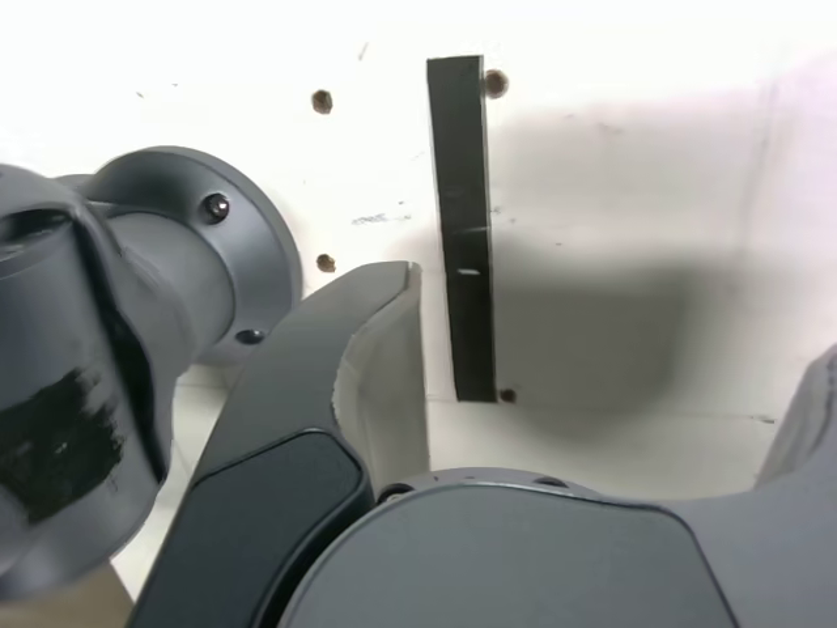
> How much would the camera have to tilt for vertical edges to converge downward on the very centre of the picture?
31°.
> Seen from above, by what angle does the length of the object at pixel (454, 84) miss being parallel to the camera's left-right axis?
84°.
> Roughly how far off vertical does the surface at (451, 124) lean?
90°.
